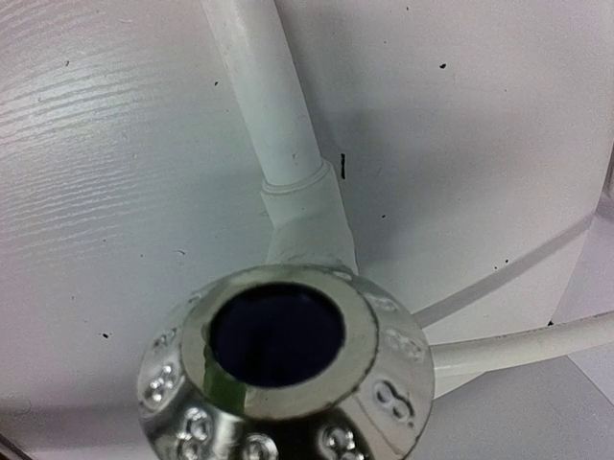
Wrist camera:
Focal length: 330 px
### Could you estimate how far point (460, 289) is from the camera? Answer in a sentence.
Seen from the camera, point (460, 289) lies at a depth of 25.5 cm.

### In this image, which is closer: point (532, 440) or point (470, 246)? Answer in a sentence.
Looking at point (532, 440) and point (470, 246), the camera sits closer to point (470, 246).

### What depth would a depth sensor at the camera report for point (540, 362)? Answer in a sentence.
From the viewpoint of this photo, point (540, 362) is 40.8 cm away.

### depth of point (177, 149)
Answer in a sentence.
From the look of it, point (177, 149) is 13.7 cm from the camera.

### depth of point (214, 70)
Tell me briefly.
From the lens, point (214, 70) is about 12.5 cm away.

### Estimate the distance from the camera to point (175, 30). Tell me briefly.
The camera is separated from point (175, 30) by 11.2 cm.

